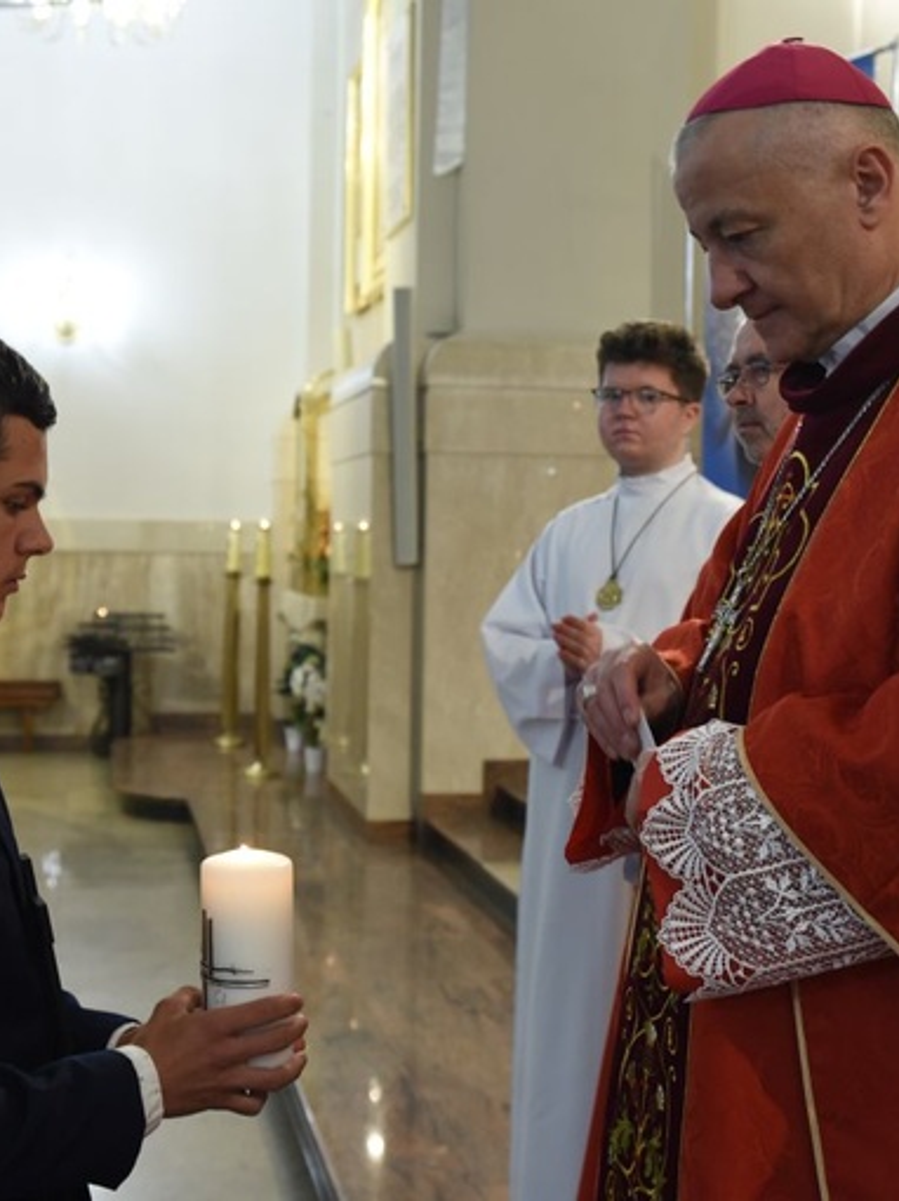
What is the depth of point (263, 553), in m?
9.375
